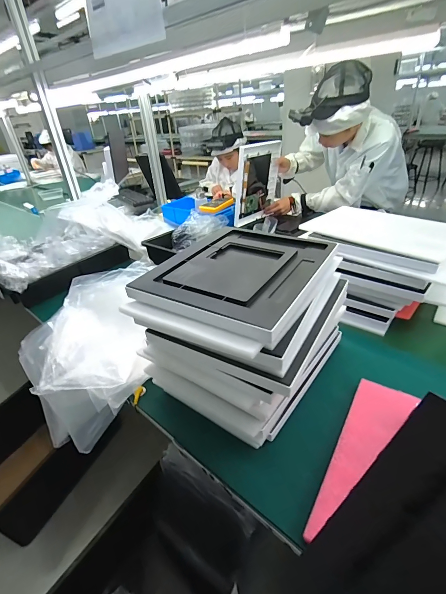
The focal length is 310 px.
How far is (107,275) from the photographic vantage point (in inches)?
33.43

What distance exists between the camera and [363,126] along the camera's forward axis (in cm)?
111.7

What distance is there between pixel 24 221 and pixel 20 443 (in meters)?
1.368

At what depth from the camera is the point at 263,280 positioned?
0.481 meters

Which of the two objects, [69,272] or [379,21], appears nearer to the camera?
[379,21]

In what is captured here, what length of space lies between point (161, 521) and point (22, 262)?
0.956m

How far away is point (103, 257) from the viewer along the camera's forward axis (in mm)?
1087

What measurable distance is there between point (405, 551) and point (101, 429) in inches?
21.42

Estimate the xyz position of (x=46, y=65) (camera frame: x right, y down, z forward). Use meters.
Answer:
(-0.626, -0.825, 1.093)

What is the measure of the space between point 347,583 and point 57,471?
123.7 cm

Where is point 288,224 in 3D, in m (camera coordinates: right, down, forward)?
(0.288, -0.321, 1.351)

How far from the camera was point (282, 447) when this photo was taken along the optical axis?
0.494m

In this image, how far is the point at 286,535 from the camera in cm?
39.7

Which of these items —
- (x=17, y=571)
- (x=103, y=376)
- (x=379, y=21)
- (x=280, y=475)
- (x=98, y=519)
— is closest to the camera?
(x=280, y=475)

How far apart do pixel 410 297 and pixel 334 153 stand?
35.41 inches

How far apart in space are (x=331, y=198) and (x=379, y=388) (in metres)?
0.939

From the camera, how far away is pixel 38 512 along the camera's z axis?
3.581ft

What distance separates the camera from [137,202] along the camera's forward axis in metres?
1.673

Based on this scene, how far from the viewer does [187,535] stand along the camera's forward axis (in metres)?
0.965

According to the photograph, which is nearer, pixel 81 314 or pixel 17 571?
pixel 81 314

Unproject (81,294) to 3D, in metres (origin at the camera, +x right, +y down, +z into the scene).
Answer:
(-0.380, -0.006, 0.828)

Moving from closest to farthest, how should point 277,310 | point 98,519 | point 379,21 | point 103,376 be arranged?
point 277,310, point 103,376, point 379,21, point 98,519

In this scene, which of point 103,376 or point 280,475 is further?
point 103,376
